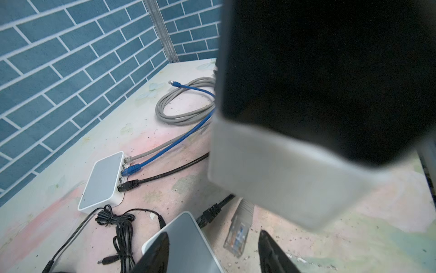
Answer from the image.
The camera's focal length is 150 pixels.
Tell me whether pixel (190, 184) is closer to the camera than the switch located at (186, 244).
No.
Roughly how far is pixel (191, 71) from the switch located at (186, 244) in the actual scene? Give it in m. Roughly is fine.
0.55 m.
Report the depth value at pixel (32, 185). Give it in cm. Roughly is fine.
39 cm.
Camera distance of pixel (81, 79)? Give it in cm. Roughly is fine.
47 cm.
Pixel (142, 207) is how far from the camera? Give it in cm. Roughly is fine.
25 cm.
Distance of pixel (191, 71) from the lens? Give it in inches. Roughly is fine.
22 in.
